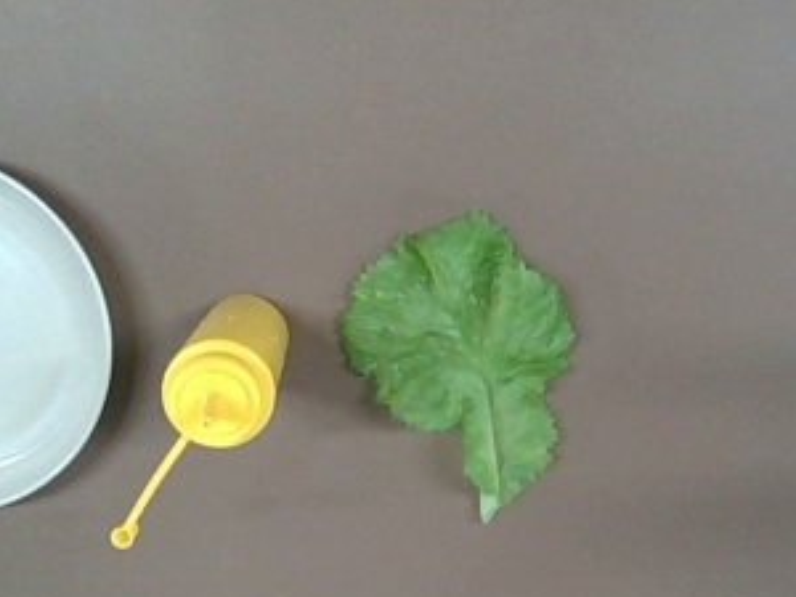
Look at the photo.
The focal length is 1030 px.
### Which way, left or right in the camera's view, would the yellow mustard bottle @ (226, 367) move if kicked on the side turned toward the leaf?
left

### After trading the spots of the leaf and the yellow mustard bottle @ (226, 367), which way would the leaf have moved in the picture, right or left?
left

